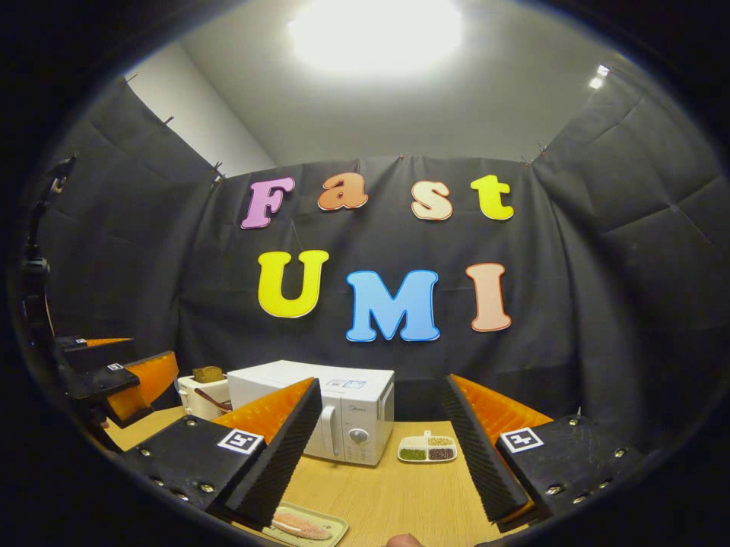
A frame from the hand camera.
**Question:** How far is the microwave oven near x=357, y=415 from where the picture was taken (cm)? No need to be exact. Digits only.
**Answer:** 41

**Question:** Need depth of the spot at x=312, y=152 from the camera. In cm, please. No need to be exact. Digits only.
**Answer:** 257

**Question:** If I'm looking through this camera, how far away is the spot at x=318, y=127 (cm)? No need to be exact. Digits only.
**Answer:** 219

**Question:** Nearer to camera: the spot at x=433, y=163, or the small divided dish near x=426, y=448?
**Answer:** small divided dish near x=426, y=448

